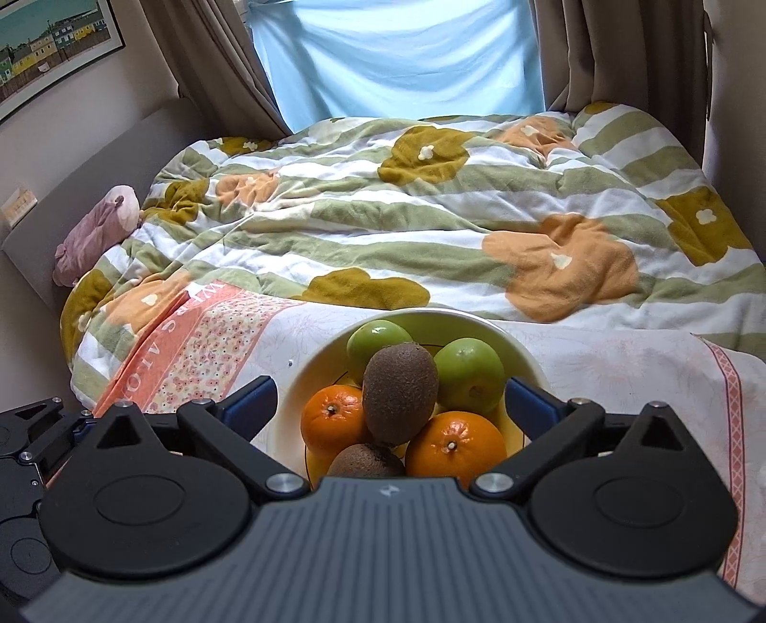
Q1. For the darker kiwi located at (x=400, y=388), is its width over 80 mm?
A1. No

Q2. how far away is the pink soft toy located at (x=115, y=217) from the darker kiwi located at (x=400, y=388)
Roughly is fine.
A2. 1152 mm

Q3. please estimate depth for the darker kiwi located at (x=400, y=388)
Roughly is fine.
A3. 199 mm

